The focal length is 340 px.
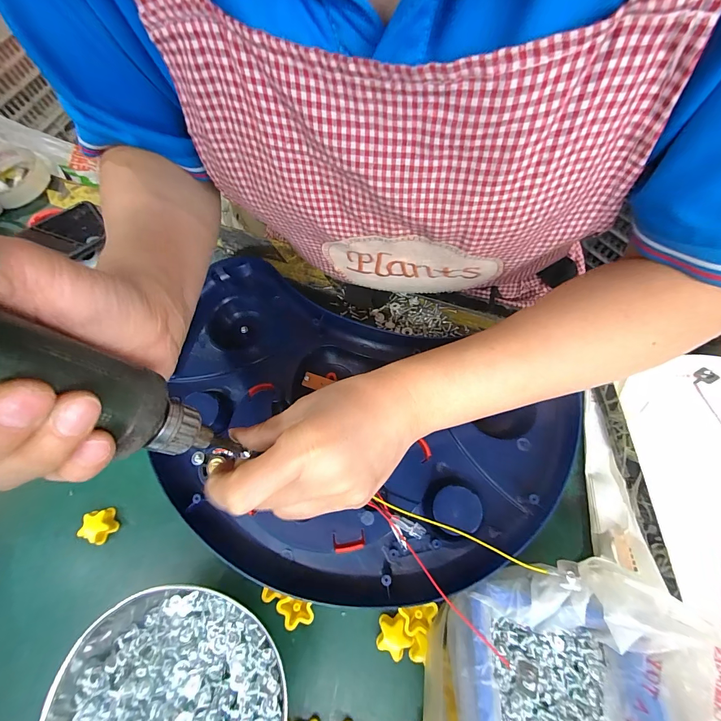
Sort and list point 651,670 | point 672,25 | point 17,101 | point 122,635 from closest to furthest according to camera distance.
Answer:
1. point 672,25
2. point 651,670
3. point 122,635
4. point 17,101

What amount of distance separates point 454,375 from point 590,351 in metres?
0.077

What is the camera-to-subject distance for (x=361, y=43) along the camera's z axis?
0.145 meters

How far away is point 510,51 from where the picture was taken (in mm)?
118

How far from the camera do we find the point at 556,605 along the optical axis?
0.654 feet

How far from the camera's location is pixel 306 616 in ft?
0.787

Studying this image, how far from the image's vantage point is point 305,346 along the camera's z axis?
299 millimetres

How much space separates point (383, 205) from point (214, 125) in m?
0.103

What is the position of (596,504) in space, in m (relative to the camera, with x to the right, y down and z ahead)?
(0.184, 0.112, 0.264)

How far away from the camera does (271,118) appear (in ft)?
0.563

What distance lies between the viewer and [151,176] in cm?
24.1

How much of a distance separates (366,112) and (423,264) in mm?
109

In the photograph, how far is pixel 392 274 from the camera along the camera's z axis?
273 mm

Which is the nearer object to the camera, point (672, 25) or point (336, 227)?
point (672, 25)

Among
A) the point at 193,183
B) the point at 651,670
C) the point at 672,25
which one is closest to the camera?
the point at 672,25

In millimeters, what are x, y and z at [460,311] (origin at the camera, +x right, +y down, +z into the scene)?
(99, -49, 337)

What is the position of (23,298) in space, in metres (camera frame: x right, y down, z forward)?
(-0.123, -0.023, 0.124)

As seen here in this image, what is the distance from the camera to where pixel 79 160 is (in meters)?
0.768

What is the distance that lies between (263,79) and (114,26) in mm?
95

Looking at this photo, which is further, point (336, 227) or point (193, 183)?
point (193, 183)

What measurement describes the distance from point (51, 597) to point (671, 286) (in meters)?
0.468

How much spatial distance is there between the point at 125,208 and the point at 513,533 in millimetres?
344

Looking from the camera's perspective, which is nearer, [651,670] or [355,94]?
[355,94]
